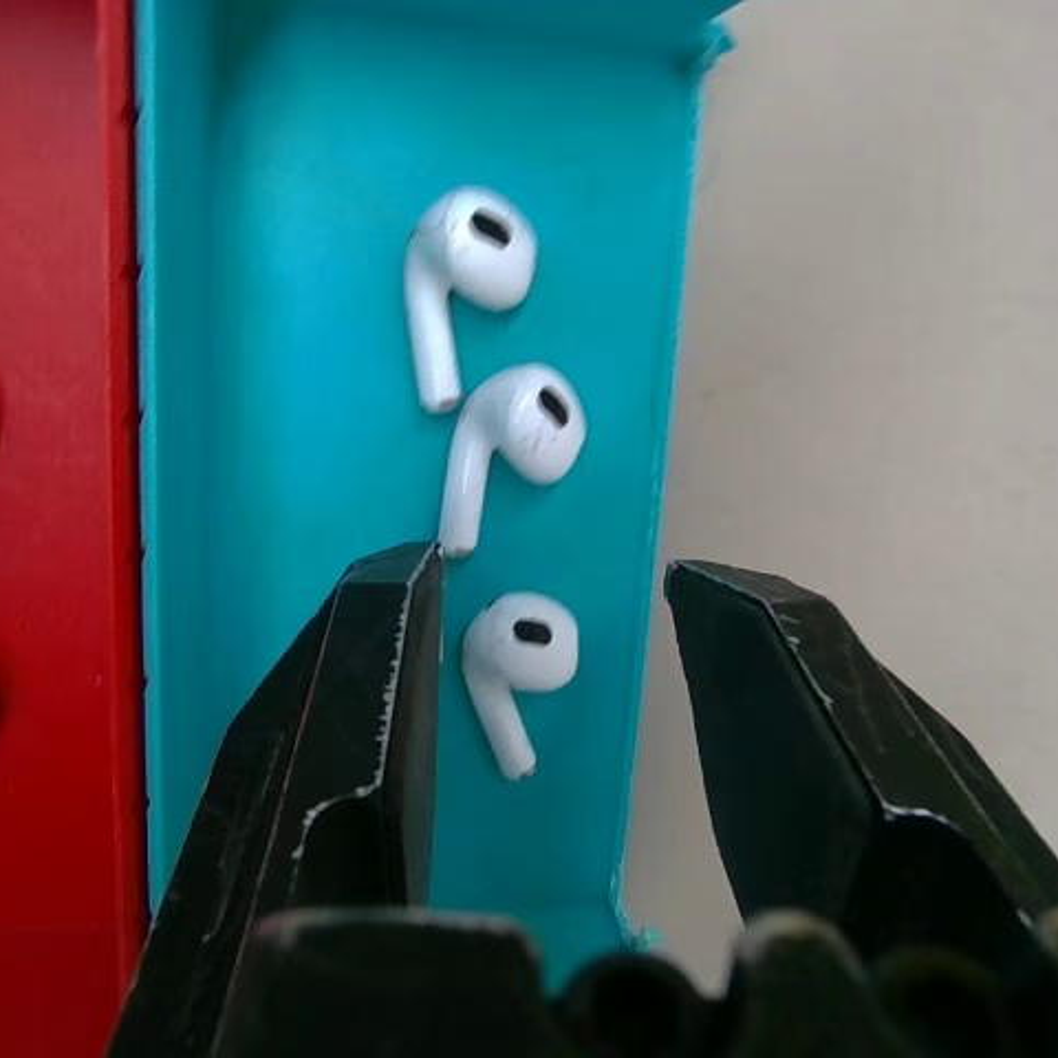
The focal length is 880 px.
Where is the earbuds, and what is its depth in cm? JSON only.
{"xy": [514, 660], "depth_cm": 13.0}
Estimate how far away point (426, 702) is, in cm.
7.5
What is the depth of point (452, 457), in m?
0.130
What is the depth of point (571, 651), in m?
0.132
